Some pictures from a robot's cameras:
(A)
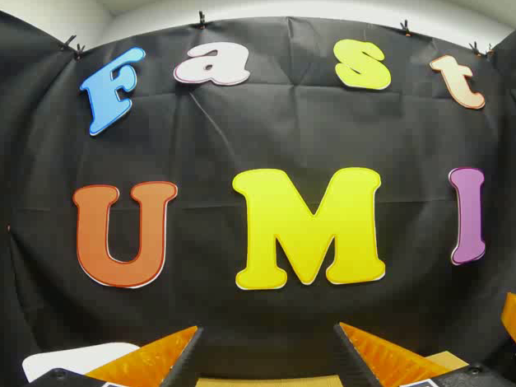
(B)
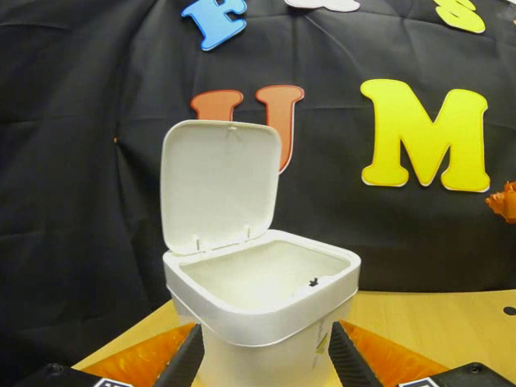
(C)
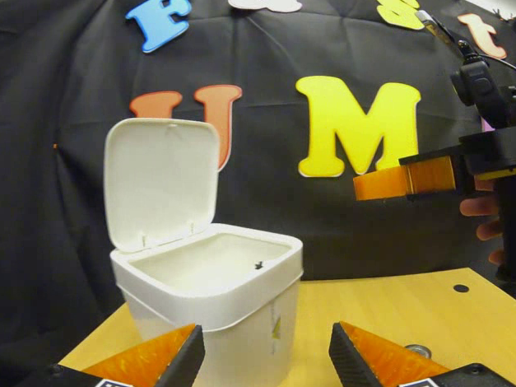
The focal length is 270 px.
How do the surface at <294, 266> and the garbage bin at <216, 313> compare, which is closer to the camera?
the garbage bin at <216, 313>
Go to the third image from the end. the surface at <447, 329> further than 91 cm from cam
nope
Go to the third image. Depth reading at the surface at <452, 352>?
approx. 31.2 cm
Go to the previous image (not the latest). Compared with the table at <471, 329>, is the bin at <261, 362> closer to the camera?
yep
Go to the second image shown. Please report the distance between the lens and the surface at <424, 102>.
approx. 51.8 cm
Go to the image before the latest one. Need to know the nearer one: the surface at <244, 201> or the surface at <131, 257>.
the surface at <244, 201>
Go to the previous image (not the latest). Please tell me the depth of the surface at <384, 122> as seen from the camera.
approx. 55.5 cm
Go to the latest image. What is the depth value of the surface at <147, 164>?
approx. 32.9 cm
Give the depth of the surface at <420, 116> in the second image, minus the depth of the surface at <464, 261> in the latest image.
-11.2 cm
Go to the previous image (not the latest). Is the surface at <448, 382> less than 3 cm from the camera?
nope
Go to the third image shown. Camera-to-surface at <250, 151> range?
approx. 64.9 cm
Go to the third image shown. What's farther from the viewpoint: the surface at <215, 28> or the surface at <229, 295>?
the surface at <215, 28>
